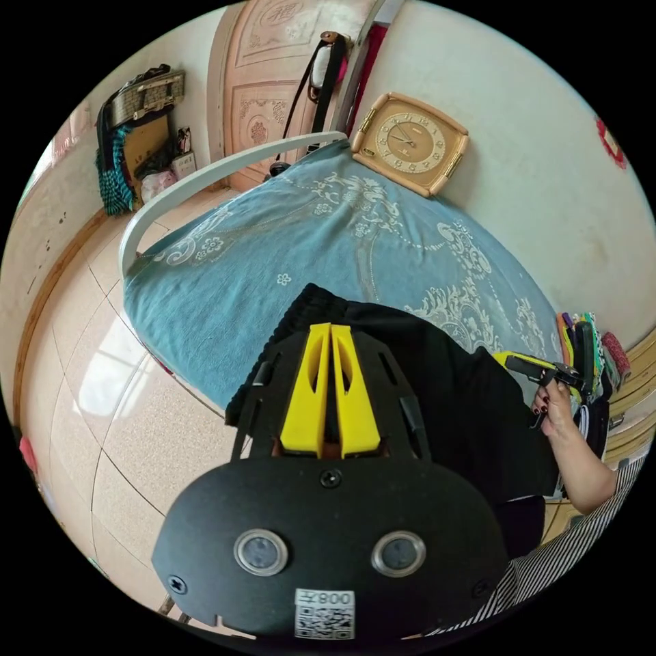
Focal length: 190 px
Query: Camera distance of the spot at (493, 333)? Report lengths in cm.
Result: 43.0 centimeters.
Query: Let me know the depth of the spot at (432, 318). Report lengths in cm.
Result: 38.3 centimeters.
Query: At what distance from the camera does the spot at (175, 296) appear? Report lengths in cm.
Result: 26.5 centimeters.
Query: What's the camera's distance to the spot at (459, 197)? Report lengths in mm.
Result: 671 millimeters.
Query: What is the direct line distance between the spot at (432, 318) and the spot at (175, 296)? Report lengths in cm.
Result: 50.7 centimeters.
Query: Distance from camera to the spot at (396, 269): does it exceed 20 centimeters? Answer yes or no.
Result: Yes.
